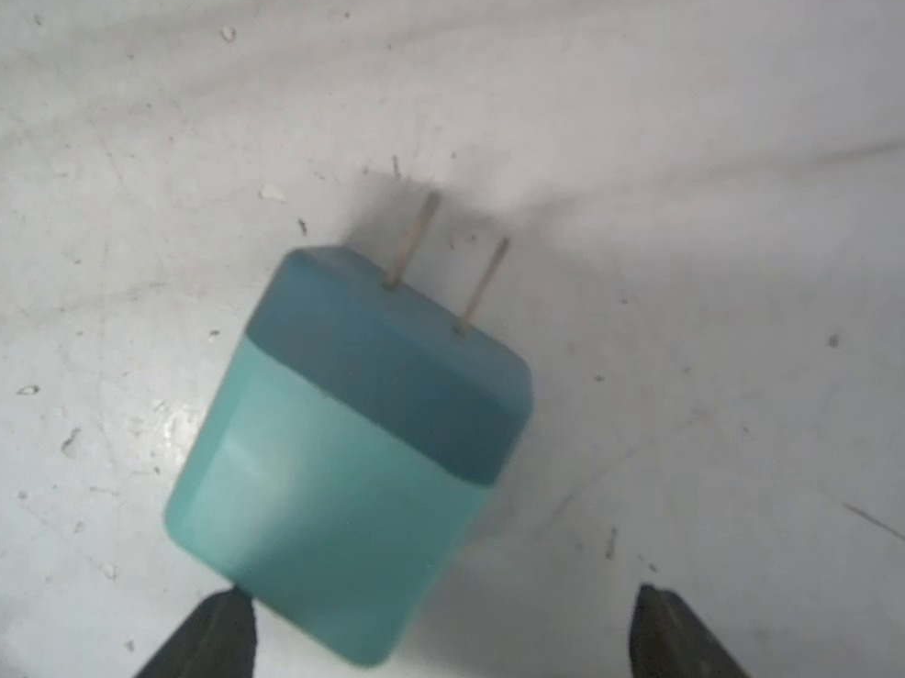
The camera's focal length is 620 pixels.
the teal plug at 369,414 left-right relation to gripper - left
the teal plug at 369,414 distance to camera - 0.08 meters
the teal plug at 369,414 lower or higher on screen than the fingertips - higher
